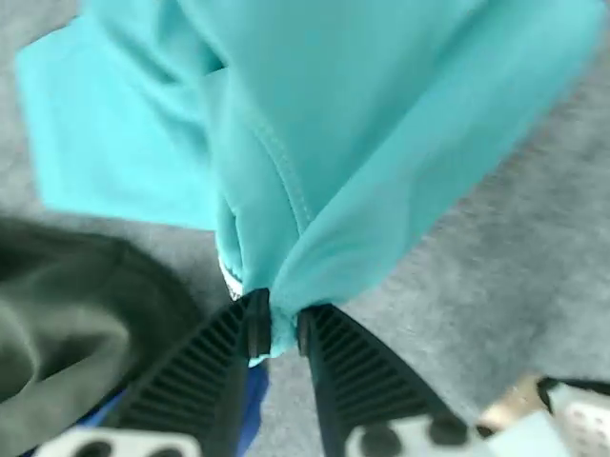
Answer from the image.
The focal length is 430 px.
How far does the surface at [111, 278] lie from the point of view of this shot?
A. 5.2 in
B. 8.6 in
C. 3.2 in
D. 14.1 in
B
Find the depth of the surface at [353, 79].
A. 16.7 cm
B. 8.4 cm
A
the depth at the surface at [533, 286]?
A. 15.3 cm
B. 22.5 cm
B
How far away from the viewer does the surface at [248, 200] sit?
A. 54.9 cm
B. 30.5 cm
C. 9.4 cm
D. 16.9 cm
D
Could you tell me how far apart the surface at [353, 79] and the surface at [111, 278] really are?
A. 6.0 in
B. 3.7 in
A
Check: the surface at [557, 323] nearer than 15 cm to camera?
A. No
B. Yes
A
